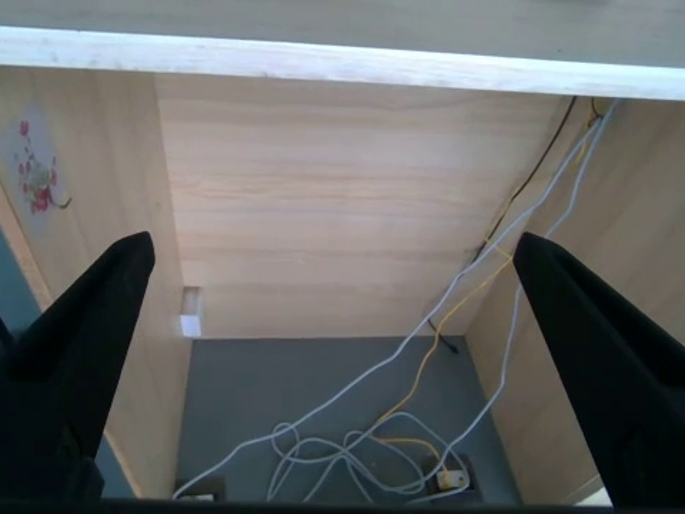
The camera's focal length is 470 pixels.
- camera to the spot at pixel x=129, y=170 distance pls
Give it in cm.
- I'd estimate 59.4 centimetres.
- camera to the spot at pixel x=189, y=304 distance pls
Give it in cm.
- I'd estimate 101.3 centimetres.
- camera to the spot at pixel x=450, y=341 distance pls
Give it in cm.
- I'd estimate 129.3 centimetres.
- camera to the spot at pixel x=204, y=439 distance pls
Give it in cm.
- I'd estimate 104.9 centimetres.
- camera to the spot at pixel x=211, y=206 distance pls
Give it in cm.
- I'd estimate 90.5 centimetres.
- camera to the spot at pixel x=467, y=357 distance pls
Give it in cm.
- I'd estimate 127.3 centimetres.
